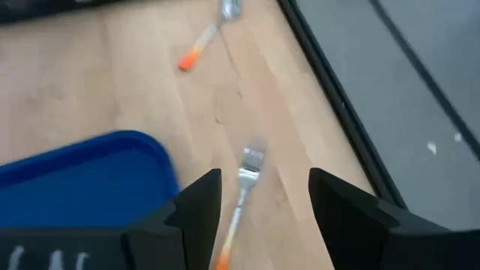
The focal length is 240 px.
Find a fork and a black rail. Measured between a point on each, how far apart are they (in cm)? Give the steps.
Fork: pixel (244, 187), depth ≈ 30.8 cm
Black rail: pixel (338, 105), depth ≈ 33.9 cm
Difference in the image plane ≈ 17.1 cm
Depth difference = 33.9 − 30.8 = 3.1 cm
Distance = √(difference in the image plane² + depth difference²) = √(17.1² + 3.1²) = 17.4 cm
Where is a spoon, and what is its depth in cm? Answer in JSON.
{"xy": [210, 34], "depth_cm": 38.8}
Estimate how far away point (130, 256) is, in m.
0.04
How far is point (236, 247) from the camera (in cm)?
28.5
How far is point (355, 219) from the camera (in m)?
0.07
